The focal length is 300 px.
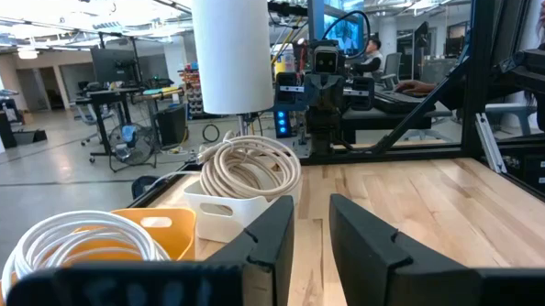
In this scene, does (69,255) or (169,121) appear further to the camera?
(169,121)

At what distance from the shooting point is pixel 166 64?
4906mm

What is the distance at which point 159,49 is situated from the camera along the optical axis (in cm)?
480.5

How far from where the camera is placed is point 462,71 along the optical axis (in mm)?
640

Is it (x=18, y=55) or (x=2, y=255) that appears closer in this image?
(x=2, y=255)

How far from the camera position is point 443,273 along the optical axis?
0.136 ft

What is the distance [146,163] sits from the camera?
3.307m

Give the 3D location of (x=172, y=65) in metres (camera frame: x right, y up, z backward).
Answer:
(-1.625, 1.434, -4.909)

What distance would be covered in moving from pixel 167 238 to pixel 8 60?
20.640 feet

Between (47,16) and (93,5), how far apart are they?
665mm

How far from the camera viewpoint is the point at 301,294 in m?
0.315

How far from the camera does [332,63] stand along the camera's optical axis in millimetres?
548

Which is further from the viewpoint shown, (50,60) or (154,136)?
(50,60)

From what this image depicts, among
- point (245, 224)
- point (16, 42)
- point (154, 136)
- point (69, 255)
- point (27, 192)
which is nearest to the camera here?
point (69, 255)

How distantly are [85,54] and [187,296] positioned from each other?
6110 mm

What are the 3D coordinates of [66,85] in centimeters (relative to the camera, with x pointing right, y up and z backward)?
(-351.2, 115.2, -514.6)

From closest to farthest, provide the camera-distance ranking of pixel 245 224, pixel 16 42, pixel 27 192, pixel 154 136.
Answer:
pixel 245 224, pixel 27 192, pixel 154 136, pixel 16 42

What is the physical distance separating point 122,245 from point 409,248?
431 mm

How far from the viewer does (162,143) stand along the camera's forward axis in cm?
375.2

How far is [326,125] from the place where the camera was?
72.0 centimetres

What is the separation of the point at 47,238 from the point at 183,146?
11.531 feet

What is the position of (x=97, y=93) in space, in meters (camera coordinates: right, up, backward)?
(-1.916, 0.650, -3.305)

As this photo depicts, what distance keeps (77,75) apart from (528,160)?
608.5 centimetres
